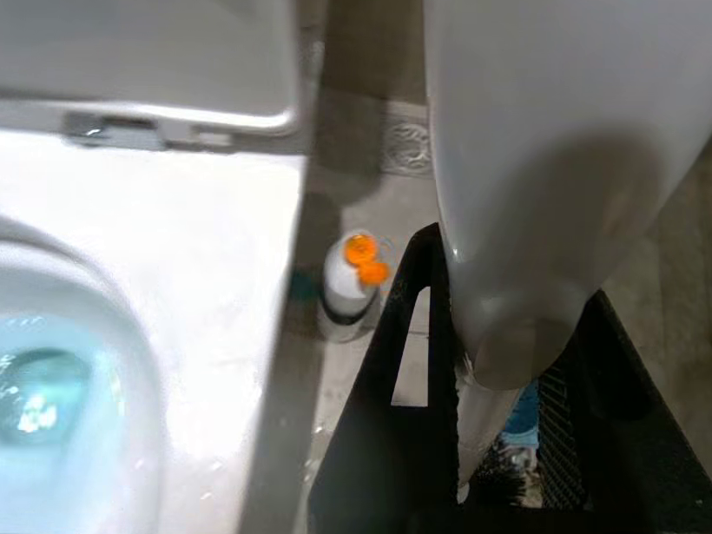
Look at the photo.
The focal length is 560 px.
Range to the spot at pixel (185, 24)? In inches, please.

The spot at pixel (185, 24) is at a depth of 10.8 in.

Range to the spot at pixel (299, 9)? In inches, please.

The spot at pixel (299, 9) is at a depth of 10.5 in.

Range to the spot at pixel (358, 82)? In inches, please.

The spot at pixel (358, 82) is at a depth of 33.5 in.

